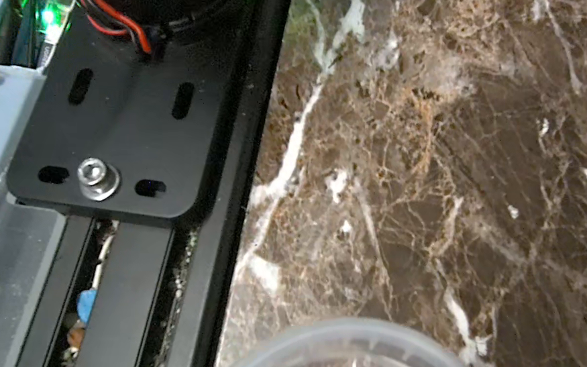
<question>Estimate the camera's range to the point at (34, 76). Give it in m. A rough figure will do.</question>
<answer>0.20</answer>
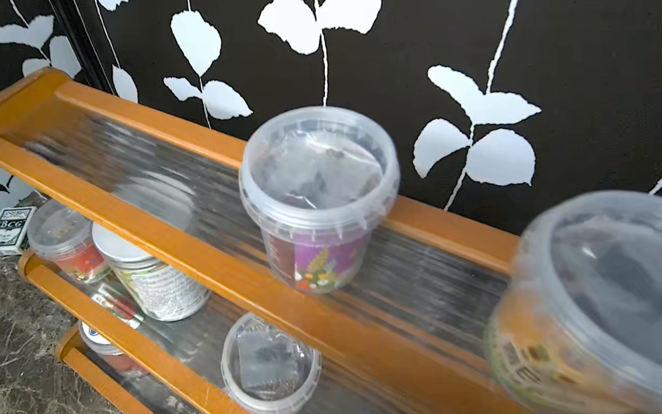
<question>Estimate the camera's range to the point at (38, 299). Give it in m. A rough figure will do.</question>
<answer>0.46</answer>
